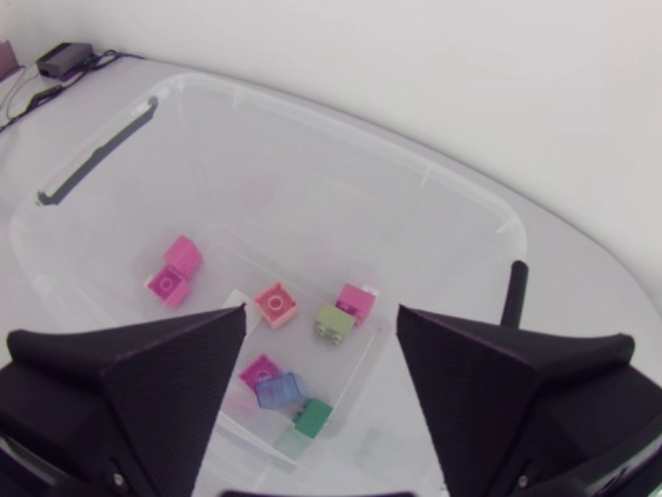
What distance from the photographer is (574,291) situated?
35.2cm

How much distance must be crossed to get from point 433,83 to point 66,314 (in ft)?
1.825

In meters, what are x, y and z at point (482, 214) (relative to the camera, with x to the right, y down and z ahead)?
(0.092, -0.020, 0.174)

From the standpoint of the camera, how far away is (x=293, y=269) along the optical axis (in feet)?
1.052

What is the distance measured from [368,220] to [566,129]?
0.348 m

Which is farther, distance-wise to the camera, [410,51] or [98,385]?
[410,51]

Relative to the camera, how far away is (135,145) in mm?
204

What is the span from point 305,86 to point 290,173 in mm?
331

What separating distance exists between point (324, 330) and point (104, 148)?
0.771 feet

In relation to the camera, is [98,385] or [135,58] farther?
[135,58]

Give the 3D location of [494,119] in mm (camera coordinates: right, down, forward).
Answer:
(234, -180, 376)

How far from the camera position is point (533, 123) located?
1.140 ft

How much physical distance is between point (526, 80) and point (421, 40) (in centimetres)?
15.0

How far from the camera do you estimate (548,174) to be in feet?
1.289

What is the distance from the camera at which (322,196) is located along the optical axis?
228mm

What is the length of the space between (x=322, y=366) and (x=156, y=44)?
0.715 metres

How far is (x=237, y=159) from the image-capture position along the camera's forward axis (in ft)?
0.791

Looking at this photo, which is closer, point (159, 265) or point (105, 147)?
point (105, 147)

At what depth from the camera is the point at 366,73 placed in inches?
16.27

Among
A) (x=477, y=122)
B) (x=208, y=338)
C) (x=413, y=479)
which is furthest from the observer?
(x=477, y=122)

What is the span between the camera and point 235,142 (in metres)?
0.228

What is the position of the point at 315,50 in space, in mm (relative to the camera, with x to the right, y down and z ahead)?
(-23, -303, 413)

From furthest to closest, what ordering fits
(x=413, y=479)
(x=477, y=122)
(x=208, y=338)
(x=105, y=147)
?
(x=477, y=122)
(x=413, y=479)
(x=105, y=147)
(x=208, y=338)
